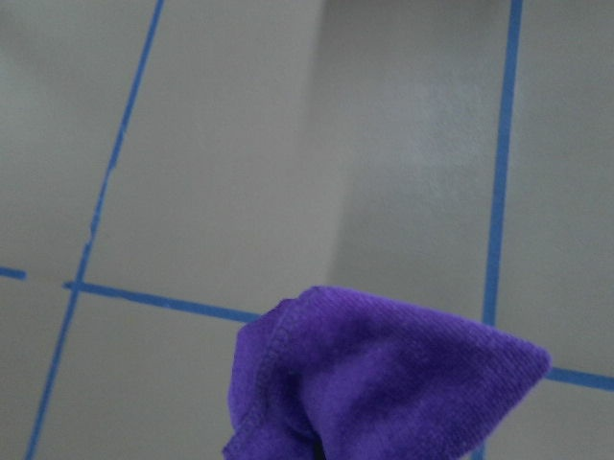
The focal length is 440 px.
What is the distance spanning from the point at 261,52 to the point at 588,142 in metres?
0.33

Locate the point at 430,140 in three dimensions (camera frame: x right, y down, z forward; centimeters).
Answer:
(11.2, -8.1, 40.7)

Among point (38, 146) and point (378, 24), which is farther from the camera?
point (38, 146)

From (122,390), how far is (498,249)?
36.7cm

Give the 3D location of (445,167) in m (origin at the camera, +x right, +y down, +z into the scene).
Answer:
(0.123, -0.055, 0.397)

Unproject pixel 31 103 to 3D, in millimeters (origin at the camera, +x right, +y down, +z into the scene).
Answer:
(-349, -157, 557)

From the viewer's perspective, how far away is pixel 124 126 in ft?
1.67

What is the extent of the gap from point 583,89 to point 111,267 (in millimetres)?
479

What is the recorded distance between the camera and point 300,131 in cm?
44.5

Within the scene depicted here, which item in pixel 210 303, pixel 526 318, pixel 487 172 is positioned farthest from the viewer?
pixel 210 303

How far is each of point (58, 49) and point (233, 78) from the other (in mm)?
264

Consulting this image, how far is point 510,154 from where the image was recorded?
385mm

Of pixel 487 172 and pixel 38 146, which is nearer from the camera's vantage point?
pixel 487 172

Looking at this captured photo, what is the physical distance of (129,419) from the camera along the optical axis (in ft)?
1.36

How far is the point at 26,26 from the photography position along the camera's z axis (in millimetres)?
598

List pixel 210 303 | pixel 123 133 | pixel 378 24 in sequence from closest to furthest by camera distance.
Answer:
pixel 210 303 < pixel 378 24 < pixel 123 133

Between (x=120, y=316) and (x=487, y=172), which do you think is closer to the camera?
(x=487, y=172)

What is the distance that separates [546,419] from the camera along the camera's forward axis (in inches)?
12.96

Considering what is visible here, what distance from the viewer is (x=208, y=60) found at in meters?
0.50

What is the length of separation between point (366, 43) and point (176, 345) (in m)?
0.35

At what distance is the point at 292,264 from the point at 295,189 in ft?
0.24

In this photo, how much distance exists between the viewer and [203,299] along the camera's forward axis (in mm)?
427

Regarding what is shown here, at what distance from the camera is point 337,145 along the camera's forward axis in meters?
0.43
